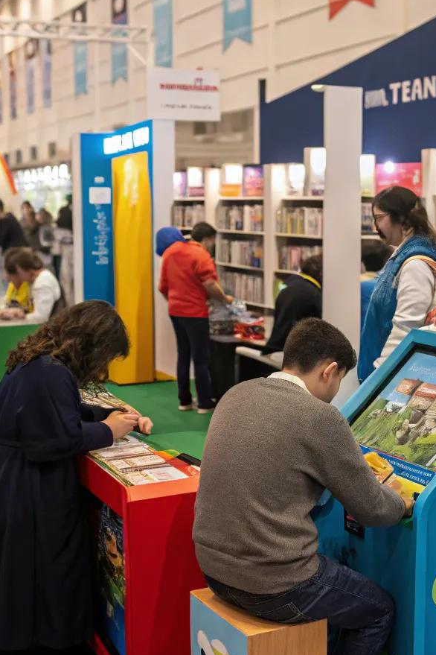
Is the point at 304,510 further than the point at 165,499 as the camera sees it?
No

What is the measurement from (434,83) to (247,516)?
5679mm

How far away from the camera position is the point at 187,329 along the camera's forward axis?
7.72m

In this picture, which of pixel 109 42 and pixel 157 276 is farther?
pixel 109 42

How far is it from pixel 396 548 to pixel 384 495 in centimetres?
27

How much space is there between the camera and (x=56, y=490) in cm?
329

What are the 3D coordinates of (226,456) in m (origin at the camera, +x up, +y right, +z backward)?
(-0.34, 0.02, -2.54)

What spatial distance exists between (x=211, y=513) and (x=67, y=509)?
87 cm

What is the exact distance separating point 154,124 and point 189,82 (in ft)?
2.10

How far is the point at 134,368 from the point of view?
892 cm

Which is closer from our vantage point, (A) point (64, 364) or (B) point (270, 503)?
(B) point (270, 503)

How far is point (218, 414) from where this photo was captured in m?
2.66

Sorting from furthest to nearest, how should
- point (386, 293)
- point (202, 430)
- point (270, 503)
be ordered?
point (202, 430) > point (386, 293) > point (270, 503)

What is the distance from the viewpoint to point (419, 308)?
3927 mm

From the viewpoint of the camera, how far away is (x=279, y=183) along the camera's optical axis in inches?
342

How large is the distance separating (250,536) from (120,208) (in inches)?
276

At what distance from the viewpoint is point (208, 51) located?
45.1ft

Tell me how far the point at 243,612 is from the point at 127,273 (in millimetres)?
6568

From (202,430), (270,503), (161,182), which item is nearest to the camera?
(270,503)

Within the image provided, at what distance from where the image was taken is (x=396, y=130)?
7894mm

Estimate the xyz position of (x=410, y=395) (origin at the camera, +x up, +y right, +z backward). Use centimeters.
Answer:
(-22, 63, -317)

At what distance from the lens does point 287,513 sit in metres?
2.54

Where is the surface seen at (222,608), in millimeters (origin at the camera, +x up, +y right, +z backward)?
(-765, 13, -2667)
